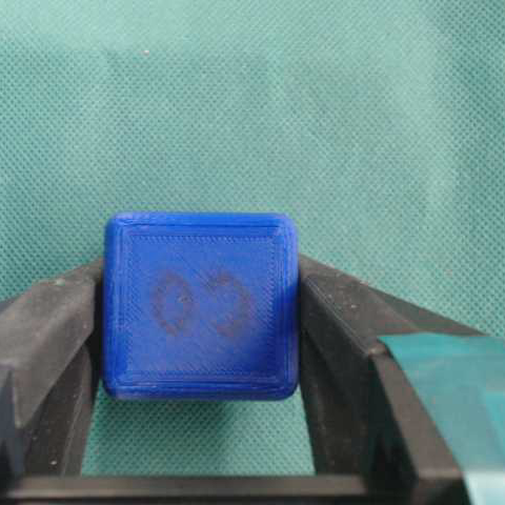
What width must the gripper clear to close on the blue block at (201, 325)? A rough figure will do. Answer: 0.04 m
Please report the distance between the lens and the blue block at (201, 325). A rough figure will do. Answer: 0.13 m
